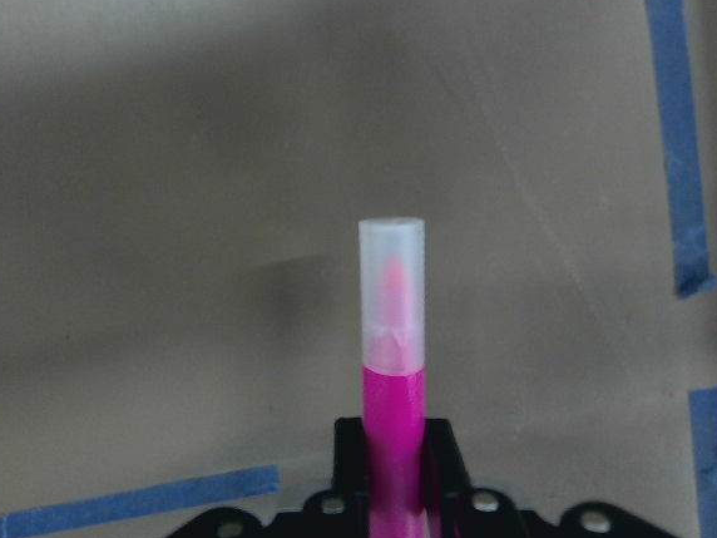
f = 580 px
Tell me the distance from the viewpoint to the pen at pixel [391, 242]. Use cm. Digits only.
13.7
The pen: does the gripper go up or down in its camera picture to point straight at it?
up
